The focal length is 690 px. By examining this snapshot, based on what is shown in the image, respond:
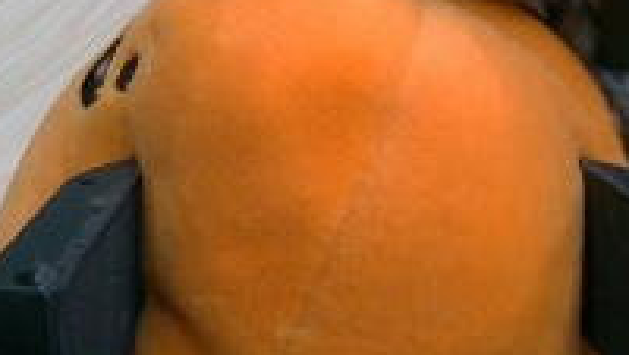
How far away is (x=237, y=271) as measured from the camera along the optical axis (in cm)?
7.7

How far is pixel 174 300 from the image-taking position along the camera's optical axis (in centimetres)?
8.1

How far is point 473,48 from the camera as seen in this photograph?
0.08m

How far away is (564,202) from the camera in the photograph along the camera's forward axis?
8.2cm

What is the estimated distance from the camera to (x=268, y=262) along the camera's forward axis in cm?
7.6

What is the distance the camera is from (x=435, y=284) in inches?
2.96

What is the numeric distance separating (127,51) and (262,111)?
2.7cm

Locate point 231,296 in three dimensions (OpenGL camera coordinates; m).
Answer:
(-0.009, -0.013, -0.077)

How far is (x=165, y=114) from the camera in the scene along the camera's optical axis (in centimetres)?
8.2

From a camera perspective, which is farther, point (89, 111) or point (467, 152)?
point (89, 111)

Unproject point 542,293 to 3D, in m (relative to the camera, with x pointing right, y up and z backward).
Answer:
(0.026, -0.013, -0.079)

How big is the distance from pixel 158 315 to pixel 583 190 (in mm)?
56

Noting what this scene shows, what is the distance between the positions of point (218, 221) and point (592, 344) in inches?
1.96

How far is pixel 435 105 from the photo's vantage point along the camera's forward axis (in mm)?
75

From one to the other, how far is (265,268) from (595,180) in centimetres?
4.3

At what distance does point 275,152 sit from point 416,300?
2.2 cm

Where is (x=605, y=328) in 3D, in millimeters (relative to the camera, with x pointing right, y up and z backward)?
(36, -19, -85)

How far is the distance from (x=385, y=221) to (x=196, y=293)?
2.3 centimetres

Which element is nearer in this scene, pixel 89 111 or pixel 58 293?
pixel 58 293

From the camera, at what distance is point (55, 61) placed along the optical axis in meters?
0.28
